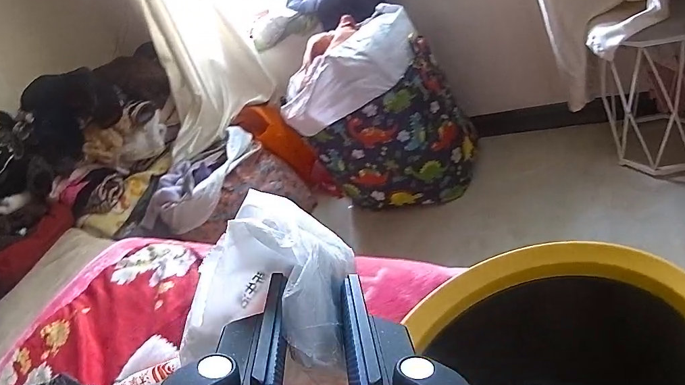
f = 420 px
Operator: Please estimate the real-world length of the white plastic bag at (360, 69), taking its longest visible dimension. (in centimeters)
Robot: 49.3
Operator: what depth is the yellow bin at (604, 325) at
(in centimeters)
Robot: 26.5
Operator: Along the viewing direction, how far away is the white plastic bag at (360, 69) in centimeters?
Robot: 113.2
